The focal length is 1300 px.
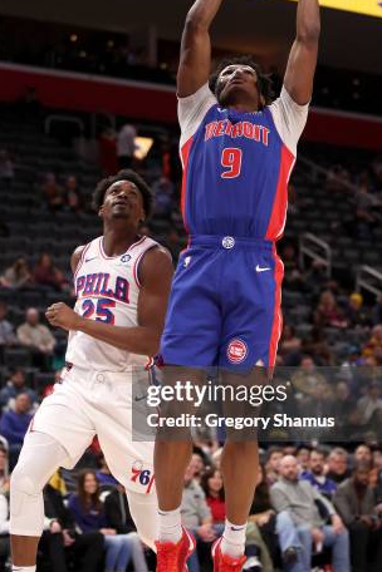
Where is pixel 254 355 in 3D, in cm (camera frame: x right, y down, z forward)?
(27, 30, 564)

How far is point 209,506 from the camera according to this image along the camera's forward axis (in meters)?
12.4

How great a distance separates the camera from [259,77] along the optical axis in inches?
241

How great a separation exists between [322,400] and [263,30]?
18764 millimetres

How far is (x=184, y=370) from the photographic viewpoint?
5612 mm

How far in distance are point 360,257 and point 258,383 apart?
18.1 m

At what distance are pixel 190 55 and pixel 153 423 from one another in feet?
5.84

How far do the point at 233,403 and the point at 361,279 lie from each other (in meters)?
17.7

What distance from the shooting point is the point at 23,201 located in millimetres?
20647

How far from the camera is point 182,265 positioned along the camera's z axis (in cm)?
582

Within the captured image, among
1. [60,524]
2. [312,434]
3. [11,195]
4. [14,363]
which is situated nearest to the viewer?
[312,434]

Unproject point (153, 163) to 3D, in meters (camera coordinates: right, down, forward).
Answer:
(-0.67, -2.21, 23.50)

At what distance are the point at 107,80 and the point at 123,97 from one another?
18.4 inches

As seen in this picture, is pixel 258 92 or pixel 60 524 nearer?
pixel 258 92

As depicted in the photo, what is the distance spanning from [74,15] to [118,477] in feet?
72.6

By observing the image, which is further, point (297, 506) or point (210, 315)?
point (297, 506)

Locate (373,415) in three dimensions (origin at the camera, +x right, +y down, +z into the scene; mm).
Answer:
(1895, 1348, 13526)

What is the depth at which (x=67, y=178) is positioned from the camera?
21.9 metres

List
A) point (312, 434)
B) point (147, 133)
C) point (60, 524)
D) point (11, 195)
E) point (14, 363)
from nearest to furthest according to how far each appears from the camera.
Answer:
1. point (312, 434)
2. point (60, 524)
3. point (14, 363)
4. point (11, 195)
5. point (147, 133)

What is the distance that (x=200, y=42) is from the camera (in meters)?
5.90

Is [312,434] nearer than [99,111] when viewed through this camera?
Yes

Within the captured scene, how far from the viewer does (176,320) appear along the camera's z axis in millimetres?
5669

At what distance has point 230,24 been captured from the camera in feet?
90.8
